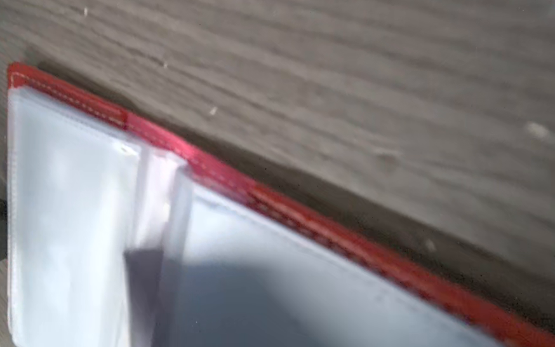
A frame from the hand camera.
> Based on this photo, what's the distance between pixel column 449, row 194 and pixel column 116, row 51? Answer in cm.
7.7 cm.
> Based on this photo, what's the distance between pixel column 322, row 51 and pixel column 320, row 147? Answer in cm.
1.5 cm.
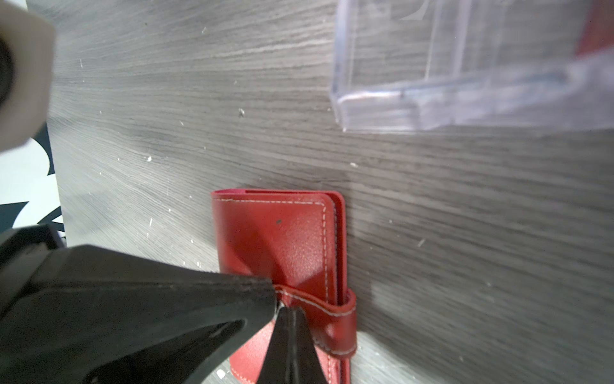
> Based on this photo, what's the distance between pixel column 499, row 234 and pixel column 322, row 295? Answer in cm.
6.4 cm.
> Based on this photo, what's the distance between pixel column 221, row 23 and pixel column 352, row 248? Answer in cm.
12.8 cm.
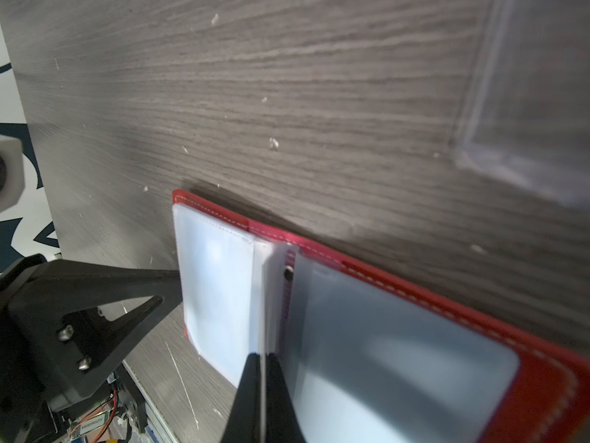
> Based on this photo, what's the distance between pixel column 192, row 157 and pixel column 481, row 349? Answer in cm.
12.9 cm.
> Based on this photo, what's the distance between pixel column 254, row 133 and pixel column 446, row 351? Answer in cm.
9.1 cm.
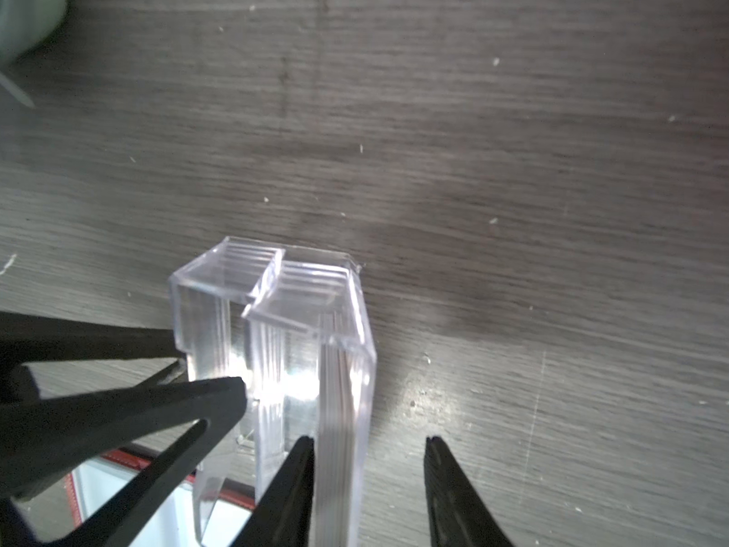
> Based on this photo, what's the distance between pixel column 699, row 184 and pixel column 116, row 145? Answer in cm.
22.0 cm.
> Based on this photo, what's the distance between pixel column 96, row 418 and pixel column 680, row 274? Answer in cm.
17.6 cm.
